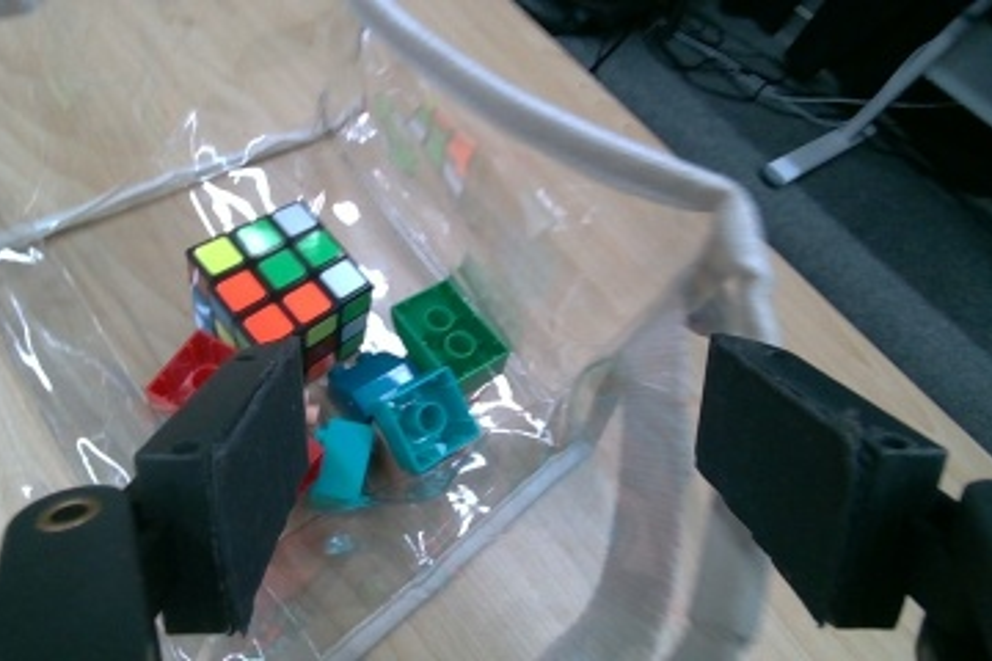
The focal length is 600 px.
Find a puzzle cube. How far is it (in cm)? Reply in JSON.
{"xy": [279, 282], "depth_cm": 23.8}
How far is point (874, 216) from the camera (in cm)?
152.3
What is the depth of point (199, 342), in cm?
22.9
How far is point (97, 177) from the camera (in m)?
0.31
